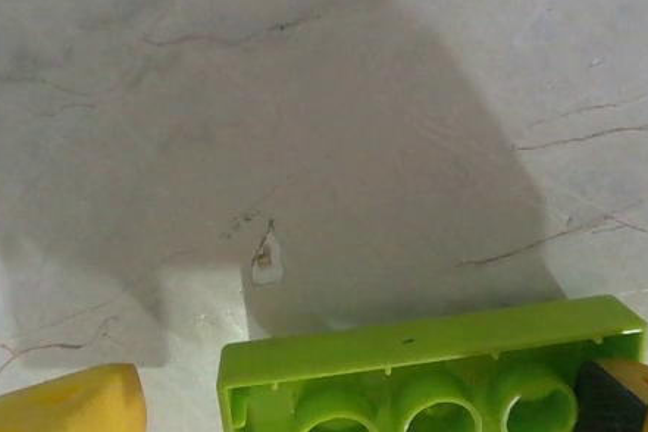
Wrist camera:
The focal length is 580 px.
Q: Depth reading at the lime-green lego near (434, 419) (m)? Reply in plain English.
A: The distance between the lens and the lime-green lego near (434, 419) is 0.090m.
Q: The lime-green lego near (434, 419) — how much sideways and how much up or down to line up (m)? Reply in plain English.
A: The gripper is lined up with the lime-green lego near (434, 419) once it moves 0.012m right and 0.002m down.
